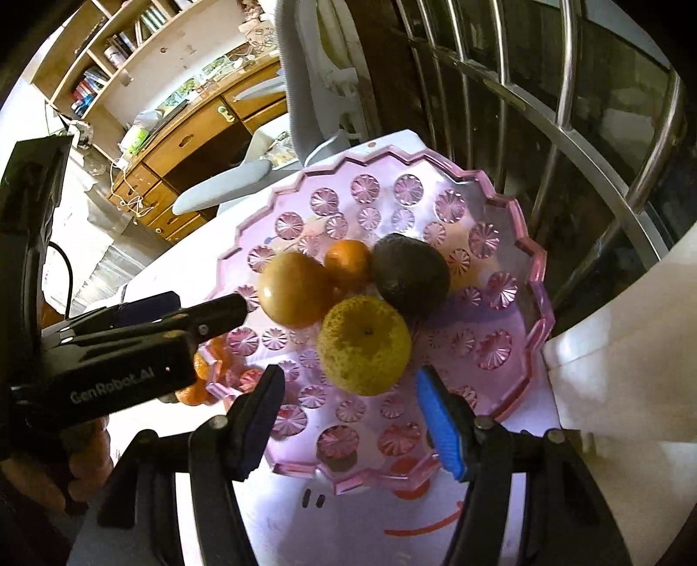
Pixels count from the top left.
Is the spot at pixel column 493, row 298 further back in the scene than the spot at pixel column 154, row 240? (Y/N) N
Is the spot at pixel column 142, row 375 further back in the scene than the spot at pixel column 474, row 285? (Y/N) N
Is the spot at pixel column 454, row 322 further back in the scene than the spot at pixel column 343, row 356? (Y/N) Y
Guess how far the spot at pixel column 358, row 291 is from the lens. Use cm. A rough figure will do. about 23 cm
